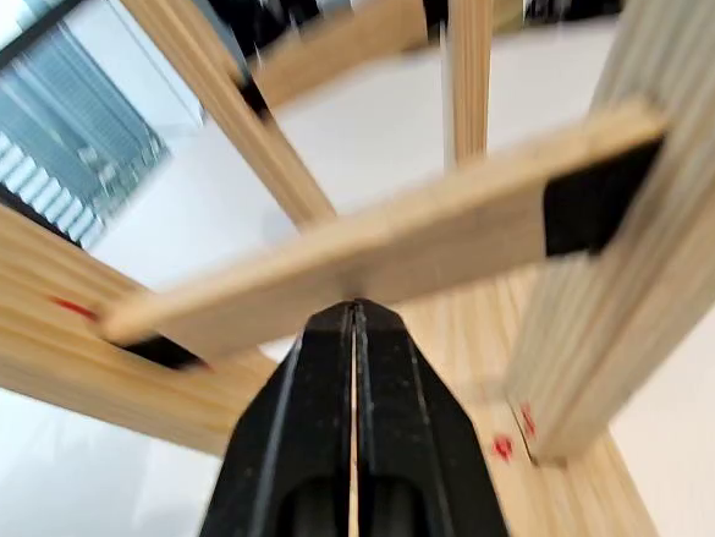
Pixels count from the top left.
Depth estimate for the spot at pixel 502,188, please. 0.074 m.
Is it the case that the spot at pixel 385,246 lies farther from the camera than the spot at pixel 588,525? Nope.
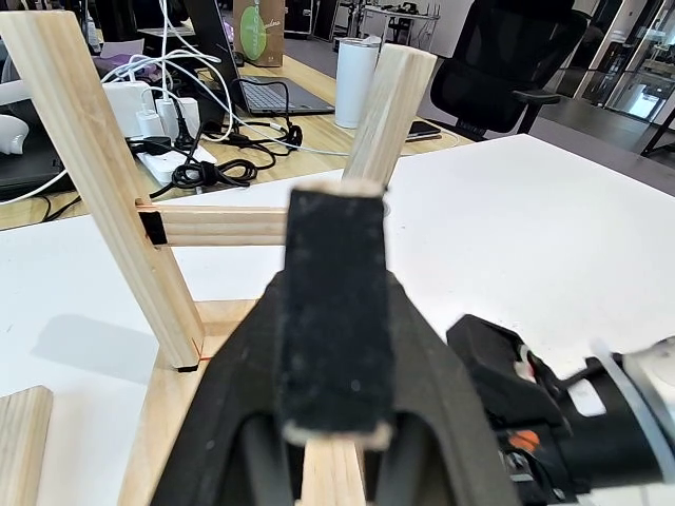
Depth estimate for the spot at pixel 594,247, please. 0.477 m.
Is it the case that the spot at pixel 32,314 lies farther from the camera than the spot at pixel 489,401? Yep.
